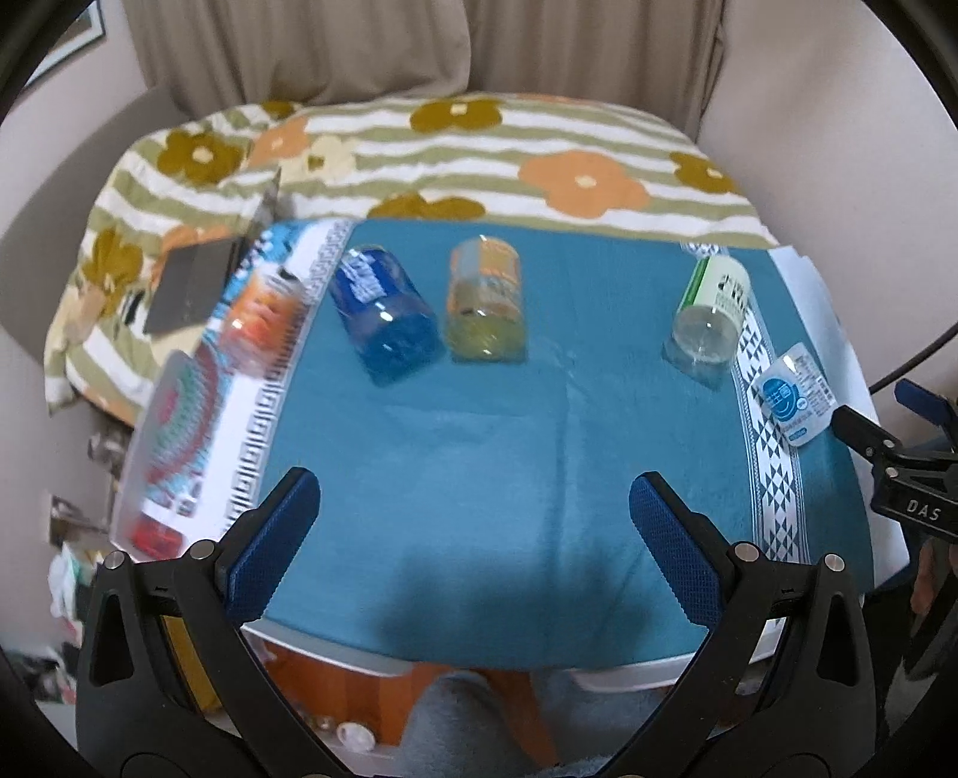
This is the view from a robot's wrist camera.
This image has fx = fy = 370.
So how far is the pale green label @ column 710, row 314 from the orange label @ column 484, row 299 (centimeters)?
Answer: around 17.8 cm
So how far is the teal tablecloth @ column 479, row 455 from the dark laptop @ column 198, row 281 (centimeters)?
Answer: around 72.8 cm
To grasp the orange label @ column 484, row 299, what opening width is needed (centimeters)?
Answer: around 5.1 cm
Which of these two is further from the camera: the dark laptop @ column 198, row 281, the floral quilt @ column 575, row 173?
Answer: the floral quilt
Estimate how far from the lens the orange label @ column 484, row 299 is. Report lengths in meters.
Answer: around 0.249 m
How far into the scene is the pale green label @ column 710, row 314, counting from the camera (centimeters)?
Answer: around 24.5 cm
